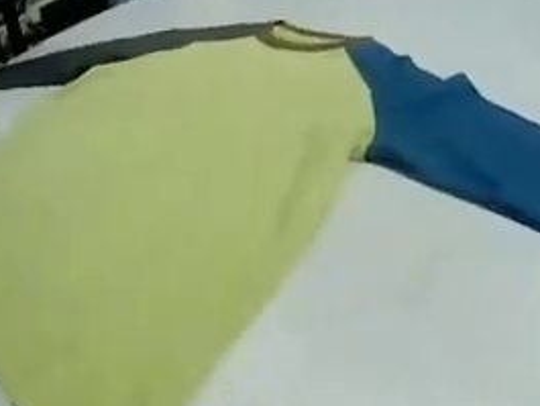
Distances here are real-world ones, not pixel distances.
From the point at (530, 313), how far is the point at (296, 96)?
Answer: 24.5 centimetres.
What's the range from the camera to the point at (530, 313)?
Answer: 17.4 centimetres.
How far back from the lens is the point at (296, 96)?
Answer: 34.8 centimetres.
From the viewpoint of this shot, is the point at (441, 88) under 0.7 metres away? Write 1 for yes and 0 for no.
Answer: 1
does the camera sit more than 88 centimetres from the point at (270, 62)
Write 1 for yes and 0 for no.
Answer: 0
